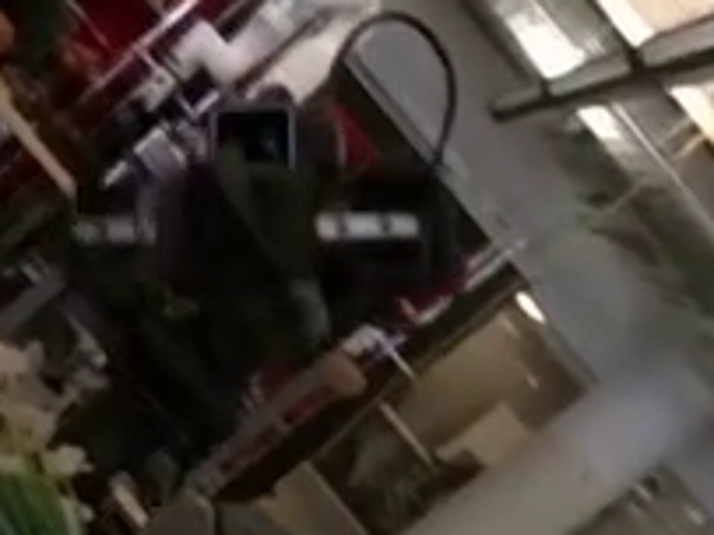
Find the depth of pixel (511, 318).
Around 494.1 cm.

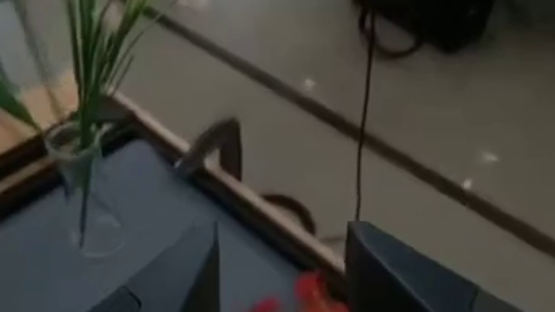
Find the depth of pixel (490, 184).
Around 183.3 cm.

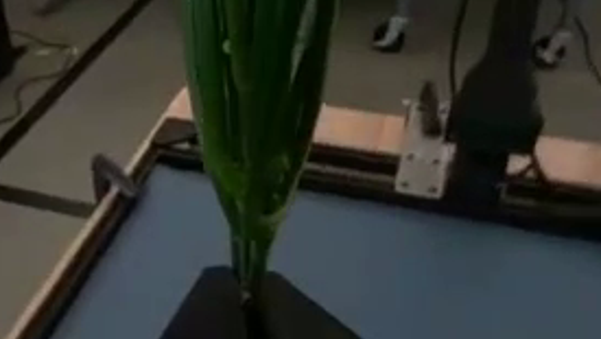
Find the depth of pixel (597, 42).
Around 308.6 cm.

